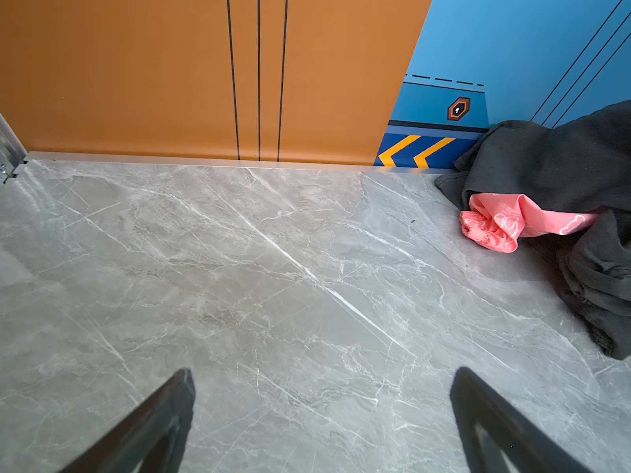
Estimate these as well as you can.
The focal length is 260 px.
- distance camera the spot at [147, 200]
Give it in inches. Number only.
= 15
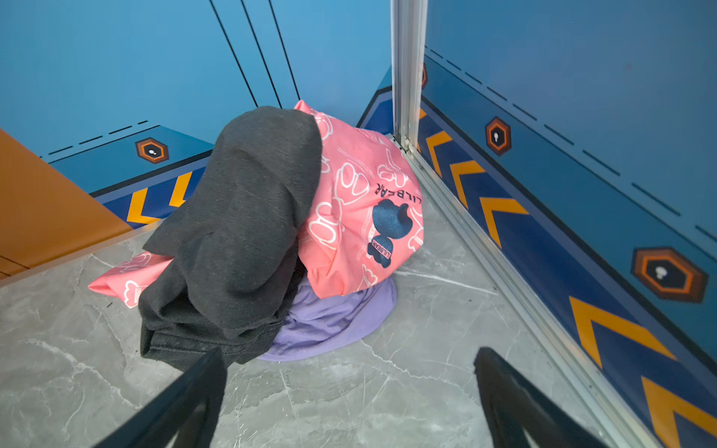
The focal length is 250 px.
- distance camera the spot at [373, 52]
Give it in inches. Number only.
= 17
